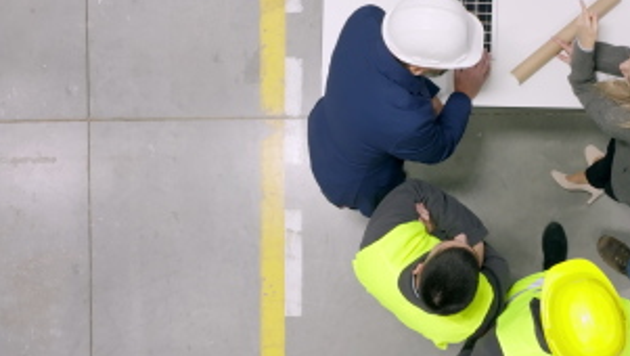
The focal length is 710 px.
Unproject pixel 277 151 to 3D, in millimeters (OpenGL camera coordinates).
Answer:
(-197, 142, -3951)

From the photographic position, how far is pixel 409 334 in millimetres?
3833

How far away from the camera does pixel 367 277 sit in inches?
108

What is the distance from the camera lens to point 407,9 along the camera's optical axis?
2531 mm

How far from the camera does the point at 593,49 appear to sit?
9.01ft

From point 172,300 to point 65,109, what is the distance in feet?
3.91

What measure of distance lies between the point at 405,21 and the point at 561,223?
180 cm

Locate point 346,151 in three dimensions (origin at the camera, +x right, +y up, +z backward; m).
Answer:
(0.14, 0.11, -2.98)

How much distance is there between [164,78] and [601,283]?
2567 mm

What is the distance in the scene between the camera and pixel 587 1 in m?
2.89

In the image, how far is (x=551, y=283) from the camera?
8.11ft

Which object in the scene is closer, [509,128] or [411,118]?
[411,118]

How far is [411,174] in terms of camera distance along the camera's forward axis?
3.88 meters

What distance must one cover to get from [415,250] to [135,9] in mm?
2251

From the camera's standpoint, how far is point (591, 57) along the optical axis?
2.73m

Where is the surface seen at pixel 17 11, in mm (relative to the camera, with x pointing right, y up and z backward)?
(-1604, 905, -4110)

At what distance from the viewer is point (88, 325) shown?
158 inches

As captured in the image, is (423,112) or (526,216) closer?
(423,112)

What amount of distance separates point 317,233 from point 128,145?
113 cm

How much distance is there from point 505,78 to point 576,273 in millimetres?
865

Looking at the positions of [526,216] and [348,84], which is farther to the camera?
[526,216]
